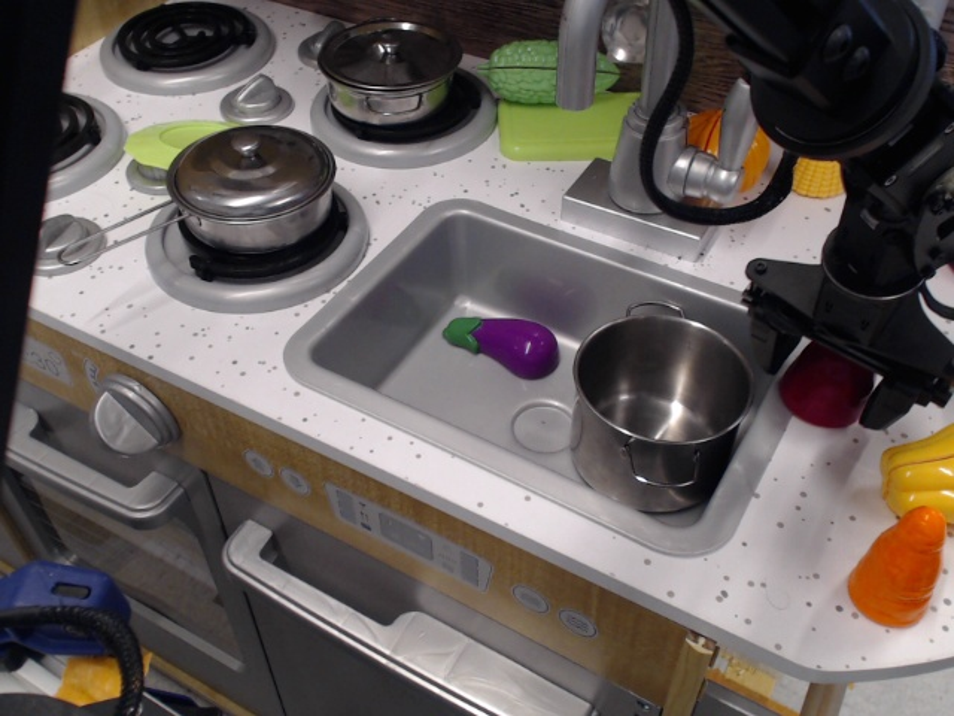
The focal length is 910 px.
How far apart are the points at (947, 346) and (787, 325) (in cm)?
7.1
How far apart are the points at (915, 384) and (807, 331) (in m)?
0.053
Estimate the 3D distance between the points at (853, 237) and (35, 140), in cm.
31.2
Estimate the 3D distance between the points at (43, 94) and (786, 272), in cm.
36.2
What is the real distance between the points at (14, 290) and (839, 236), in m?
0.316
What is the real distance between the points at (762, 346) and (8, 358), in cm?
37.5
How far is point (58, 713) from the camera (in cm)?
25.5
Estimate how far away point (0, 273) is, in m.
0.129
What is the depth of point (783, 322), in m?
0.427
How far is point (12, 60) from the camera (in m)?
0.114
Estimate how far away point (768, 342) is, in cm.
44.0
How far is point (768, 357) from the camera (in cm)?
45.2
